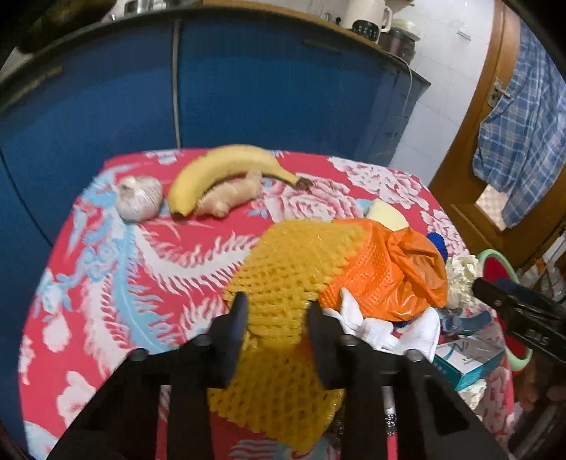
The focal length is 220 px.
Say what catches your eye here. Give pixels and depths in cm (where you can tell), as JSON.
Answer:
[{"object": "orange plastic bag", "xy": [401, 269], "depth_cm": 14.6}, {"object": "banana", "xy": [219, 173], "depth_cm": 23.3}, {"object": "yellow foam fruit net", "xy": [287, 269]}, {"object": "red flowered tablecloth", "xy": [148, 255], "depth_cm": 17.0}]

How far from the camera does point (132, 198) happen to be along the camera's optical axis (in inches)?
6.83

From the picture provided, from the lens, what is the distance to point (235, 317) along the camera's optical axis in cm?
9.7

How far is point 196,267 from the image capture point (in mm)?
171

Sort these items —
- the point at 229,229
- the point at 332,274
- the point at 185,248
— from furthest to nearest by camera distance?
the point at 229,229
the point at 185,248
the point at 332,274

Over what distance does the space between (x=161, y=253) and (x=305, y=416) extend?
16.9 centimetres

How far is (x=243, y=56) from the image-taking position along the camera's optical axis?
1.137ft

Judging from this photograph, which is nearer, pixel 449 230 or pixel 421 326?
pixel 421 326

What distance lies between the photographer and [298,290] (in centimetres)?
12.4

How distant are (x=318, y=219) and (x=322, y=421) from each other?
19.0cm

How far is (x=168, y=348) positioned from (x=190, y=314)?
3.2 cm

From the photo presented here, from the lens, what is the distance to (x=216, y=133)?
45.2cm

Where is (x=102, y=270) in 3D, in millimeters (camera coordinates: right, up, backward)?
(-166, -34, -148)

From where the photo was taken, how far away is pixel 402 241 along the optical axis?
0.514 feet

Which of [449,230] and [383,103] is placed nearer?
[449,230]

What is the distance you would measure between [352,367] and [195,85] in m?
0.475

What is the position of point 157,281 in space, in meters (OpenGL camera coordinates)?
(-0.103, -0.041, -0.156)

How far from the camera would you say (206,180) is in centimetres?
21.7
